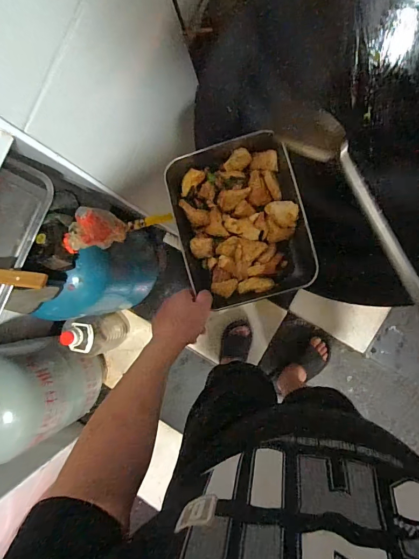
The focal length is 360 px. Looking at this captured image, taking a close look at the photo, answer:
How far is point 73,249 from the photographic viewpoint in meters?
0.776

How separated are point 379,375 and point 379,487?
1.036 metres

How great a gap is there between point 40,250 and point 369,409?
3.643ft

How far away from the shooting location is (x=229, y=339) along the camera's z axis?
129.4cm

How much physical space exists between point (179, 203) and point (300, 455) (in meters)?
0.422

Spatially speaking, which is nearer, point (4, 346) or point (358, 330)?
point (4, 346)

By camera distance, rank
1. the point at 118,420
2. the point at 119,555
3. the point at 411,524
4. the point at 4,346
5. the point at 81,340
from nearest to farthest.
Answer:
the point at 411,524, the point at 119,555, the point at 118,420, the point at 4,346, the point at 81,340

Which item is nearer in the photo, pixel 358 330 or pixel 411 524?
pixel 411 524

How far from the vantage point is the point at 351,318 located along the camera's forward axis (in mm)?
1251

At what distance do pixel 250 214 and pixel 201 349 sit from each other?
0.806m

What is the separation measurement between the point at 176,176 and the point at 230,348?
819 millimetres

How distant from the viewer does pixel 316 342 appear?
48.56 inches

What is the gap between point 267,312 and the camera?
4.189 feet

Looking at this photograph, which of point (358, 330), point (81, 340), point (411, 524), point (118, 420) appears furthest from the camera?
point (358, 330)

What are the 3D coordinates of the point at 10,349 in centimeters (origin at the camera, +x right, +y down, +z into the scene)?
(-55.7, 19.7, 101.7)

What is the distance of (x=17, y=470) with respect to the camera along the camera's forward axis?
1.063 metres

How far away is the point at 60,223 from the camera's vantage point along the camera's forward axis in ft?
2.610

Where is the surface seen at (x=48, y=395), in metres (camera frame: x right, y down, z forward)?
(-0.455, 0.326, 1.024)

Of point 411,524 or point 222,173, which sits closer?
point 411,524

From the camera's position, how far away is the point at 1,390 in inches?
36.13

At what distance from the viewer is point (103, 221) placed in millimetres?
739

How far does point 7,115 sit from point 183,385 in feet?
3.472

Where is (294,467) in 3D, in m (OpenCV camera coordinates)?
(0.070, 0.155, 0.300)
